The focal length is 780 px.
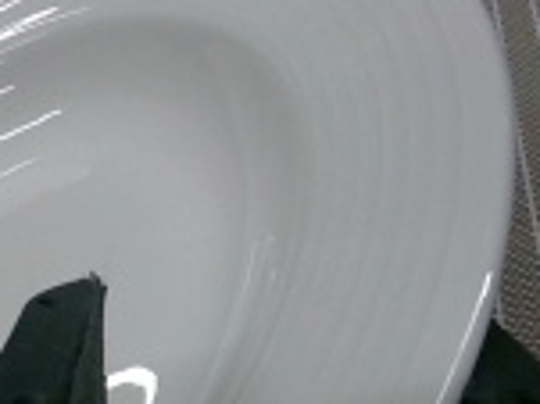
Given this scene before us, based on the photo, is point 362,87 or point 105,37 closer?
point 362,87

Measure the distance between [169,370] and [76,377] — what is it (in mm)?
59

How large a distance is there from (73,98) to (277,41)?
73mm

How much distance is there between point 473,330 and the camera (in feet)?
0.25

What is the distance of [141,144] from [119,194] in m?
0.01

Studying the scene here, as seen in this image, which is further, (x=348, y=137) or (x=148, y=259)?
(x=148, y=259)

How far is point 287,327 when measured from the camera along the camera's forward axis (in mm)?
89

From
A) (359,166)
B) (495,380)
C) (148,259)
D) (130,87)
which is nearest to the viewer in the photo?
(495,380)

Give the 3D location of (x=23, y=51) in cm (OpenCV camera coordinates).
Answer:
(-6.3, -3.8, 19.6)

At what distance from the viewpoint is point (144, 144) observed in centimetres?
17.7

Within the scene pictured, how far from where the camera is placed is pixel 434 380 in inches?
2.99

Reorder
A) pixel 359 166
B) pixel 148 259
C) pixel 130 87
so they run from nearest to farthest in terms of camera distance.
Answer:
pixel 359 166 → pixel 148 259 → pixel 130 87

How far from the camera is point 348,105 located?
106mm

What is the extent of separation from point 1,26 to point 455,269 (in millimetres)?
158

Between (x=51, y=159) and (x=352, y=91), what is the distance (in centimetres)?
10.6

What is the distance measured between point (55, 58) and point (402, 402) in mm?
144

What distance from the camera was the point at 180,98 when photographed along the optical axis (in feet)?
0.56

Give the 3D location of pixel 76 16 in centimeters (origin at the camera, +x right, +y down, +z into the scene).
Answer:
(-4.7, -4.5, 19.0)

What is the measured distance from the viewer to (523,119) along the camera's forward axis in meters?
0.28

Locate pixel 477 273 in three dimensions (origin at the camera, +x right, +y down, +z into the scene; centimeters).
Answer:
(2.0, 0.7, 8.0)

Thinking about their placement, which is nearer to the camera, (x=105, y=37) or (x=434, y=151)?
(x=434, y=151)

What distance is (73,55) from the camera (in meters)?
0.19

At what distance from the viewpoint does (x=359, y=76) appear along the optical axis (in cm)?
10.8
